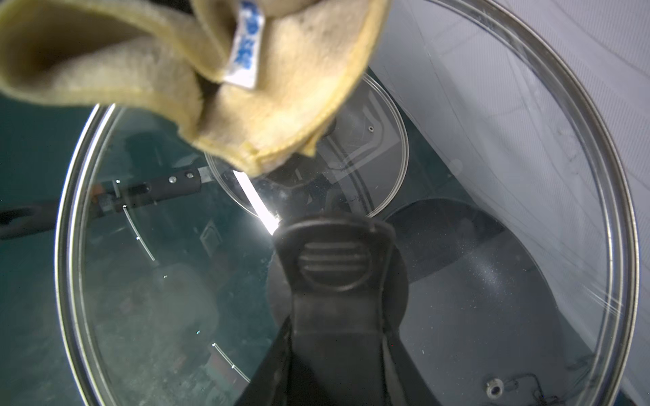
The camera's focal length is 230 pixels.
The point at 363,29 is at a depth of 7.7cm.
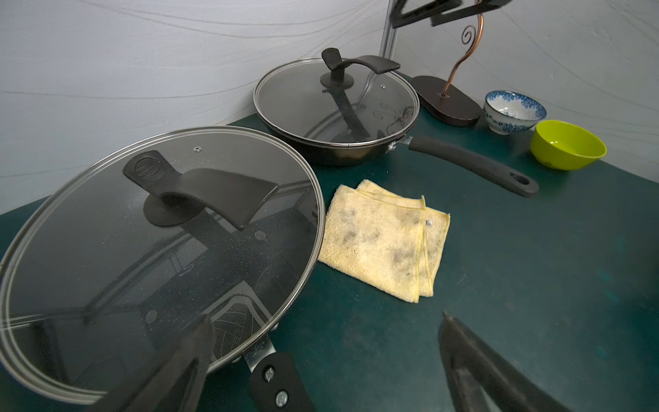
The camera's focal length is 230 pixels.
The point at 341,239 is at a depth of 32.7cm.
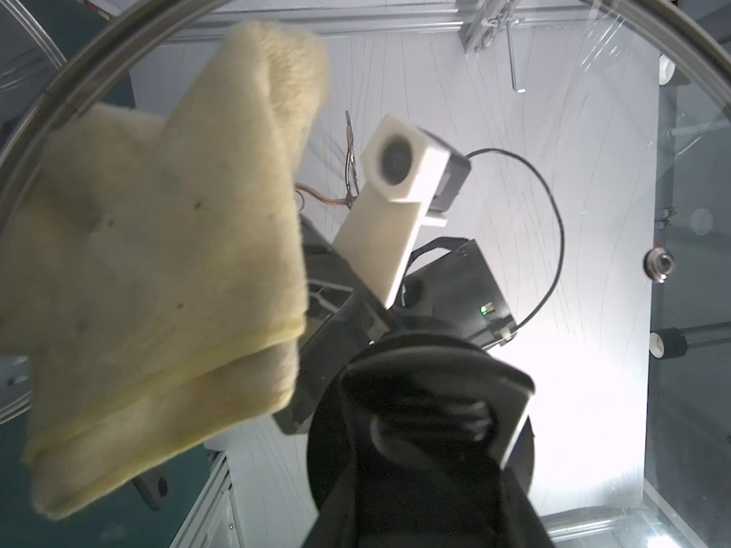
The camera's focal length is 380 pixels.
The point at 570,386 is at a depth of 76.0cm.
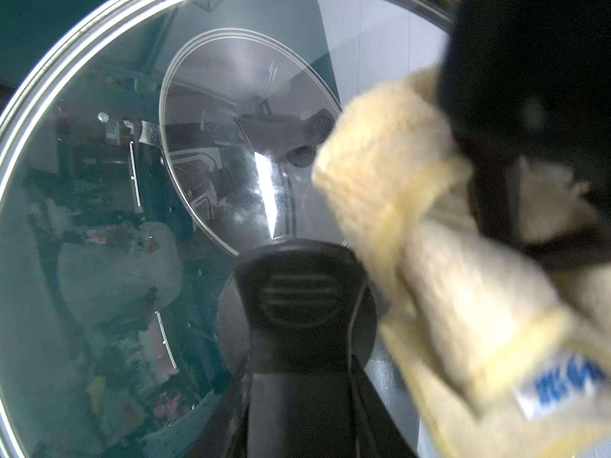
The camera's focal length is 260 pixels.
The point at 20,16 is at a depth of 25.9cm.
